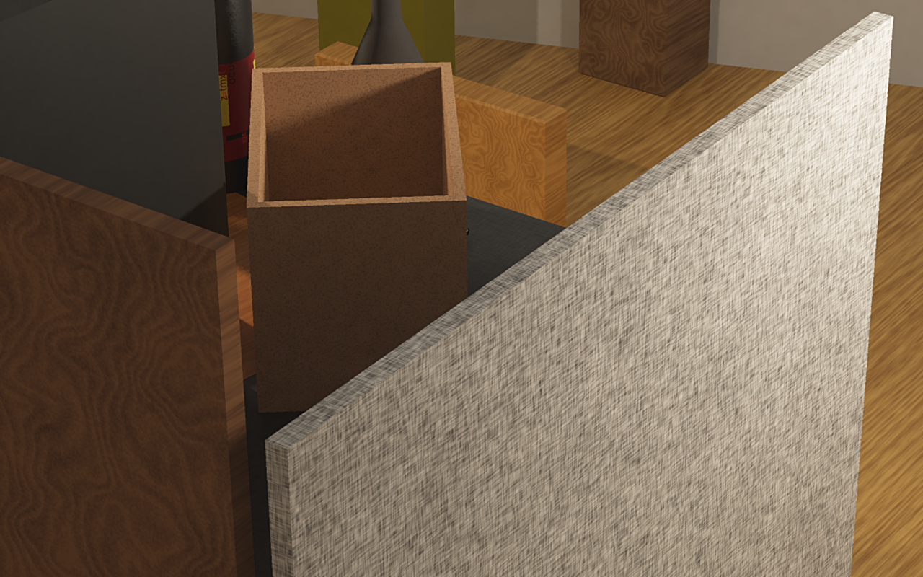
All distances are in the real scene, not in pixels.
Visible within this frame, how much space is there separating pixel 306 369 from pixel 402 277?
0.436 feet

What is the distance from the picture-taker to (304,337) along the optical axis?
8.078 ft

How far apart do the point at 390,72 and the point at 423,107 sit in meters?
0.05

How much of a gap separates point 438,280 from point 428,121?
291 mm

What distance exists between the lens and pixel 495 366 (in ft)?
6.72

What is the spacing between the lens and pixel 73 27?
2.23 metres

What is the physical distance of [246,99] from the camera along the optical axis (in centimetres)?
285.4

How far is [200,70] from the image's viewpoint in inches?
93.30

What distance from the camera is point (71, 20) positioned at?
2225mm

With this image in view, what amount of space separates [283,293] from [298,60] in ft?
8.63

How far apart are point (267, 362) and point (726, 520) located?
1.503 feet

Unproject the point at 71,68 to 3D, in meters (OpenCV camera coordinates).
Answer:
(-0.332, -0.187, 2.242)

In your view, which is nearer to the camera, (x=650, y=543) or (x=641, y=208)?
(x=641, y=208)

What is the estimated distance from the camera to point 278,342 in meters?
2.46

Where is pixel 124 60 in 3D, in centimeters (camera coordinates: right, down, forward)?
(-29.3, -19.8, 228.9)

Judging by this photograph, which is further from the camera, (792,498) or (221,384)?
(792,498)

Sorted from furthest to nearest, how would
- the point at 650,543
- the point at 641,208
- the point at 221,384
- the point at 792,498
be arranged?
the point at 792,498, the point at 650,543, the point at 641,208, the point at 221,384

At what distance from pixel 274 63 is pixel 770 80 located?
940 mm

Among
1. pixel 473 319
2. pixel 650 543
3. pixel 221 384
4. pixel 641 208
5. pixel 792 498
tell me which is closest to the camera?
pixel 221 384

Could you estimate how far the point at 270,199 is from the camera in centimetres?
271.4

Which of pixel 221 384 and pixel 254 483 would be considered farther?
pixel 254 483

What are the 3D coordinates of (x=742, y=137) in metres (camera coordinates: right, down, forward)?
(0.244, -0.131, 2.289)

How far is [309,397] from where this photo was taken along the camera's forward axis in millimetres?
2495
